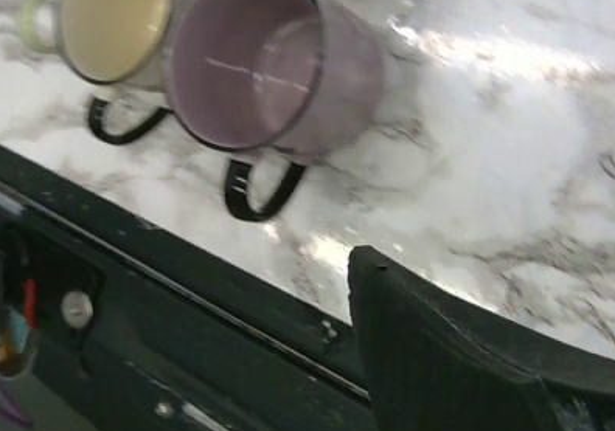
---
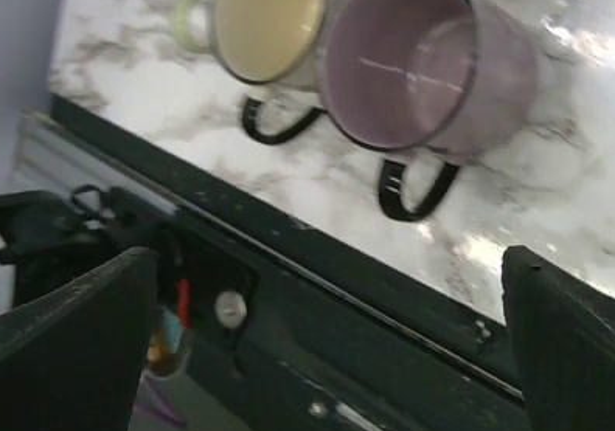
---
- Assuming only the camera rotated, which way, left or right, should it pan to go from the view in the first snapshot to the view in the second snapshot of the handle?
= left
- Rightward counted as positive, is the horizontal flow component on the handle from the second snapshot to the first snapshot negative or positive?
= negative
